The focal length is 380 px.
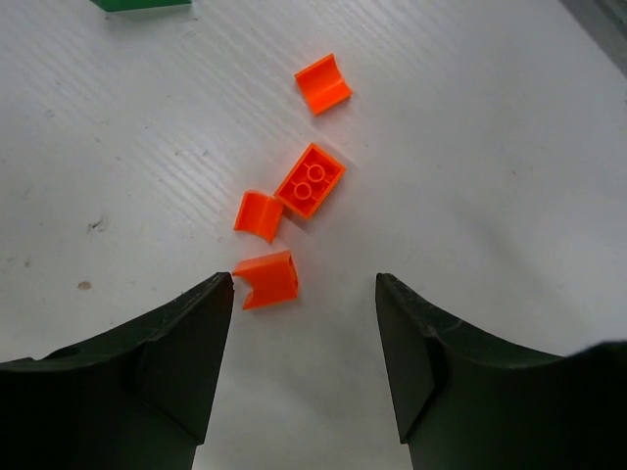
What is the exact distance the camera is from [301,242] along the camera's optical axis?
158 millimetres

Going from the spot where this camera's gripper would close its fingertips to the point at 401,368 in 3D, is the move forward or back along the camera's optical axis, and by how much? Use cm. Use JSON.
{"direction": "back", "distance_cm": 3.8}

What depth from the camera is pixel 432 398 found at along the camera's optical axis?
0.081 metres

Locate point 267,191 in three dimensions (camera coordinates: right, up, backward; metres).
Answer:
(-0.019, 0.020, -0.153)

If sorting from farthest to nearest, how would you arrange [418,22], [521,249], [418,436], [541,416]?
[521,249]
[418,22]
[418,436]
[541,416]

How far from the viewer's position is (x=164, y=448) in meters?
0.089

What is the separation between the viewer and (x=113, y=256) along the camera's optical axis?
15.8 centimetres

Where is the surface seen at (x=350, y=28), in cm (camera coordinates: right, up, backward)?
(1.3, 7.9, -14.1)

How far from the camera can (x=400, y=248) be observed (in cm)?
16.0

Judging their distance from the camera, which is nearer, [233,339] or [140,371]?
[140,371]

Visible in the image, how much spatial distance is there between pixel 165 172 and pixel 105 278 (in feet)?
0.172

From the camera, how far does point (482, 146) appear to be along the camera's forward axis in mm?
152

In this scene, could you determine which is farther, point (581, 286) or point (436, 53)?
point (581, 286)

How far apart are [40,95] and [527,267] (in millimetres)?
207

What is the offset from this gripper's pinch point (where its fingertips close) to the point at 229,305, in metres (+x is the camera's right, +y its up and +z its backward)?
(-0.029, -0.010, -0.005)

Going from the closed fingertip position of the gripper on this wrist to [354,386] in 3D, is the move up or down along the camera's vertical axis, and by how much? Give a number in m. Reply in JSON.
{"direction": "down", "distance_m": 0.050}

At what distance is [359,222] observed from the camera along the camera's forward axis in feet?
0.516

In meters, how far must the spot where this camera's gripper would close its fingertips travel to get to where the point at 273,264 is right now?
0.013

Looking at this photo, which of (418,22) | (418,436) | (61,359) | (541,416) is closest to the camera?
(541,416)

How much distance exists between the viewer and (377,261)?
0.528ft

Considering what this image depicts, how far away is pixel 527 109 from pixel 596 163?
37mm

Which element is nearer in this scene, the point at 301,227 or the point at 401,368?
the point at 401,368

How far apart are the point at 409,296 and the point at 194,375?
0.067 m

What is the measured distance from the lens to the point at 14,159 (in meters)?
0.148

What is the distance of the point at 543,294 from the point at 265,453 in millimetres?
146

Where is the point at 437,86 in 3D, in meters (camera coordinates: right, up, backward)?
(0.047, 0.059, -0.146)
